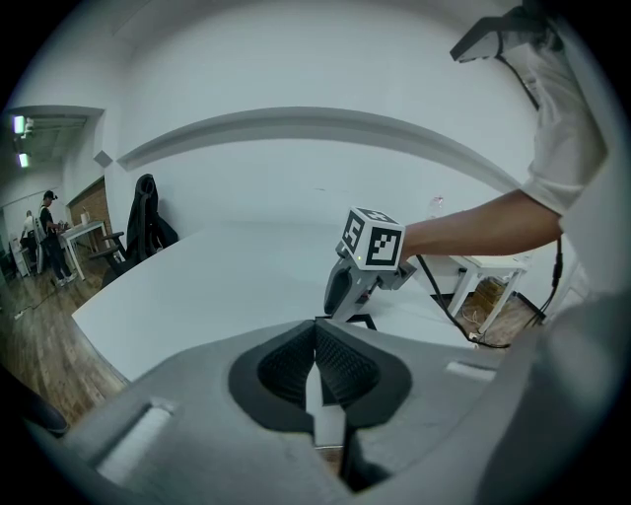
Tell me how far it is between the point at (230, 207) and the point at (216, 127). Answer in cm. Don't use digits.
Sixty-seven centimetres.

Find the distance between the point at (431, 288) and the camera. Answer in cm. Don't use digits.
One hundred thirty-one centimetres.

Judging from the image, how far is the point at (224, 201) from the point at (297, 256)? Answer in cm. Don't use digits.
Ninety-five centimetres.

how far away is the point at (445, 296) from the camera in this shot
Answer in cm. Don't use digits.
One hundred thirty-five centimetres.

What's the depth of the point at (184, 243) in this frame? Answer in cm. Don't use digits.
Sixty centimetres.

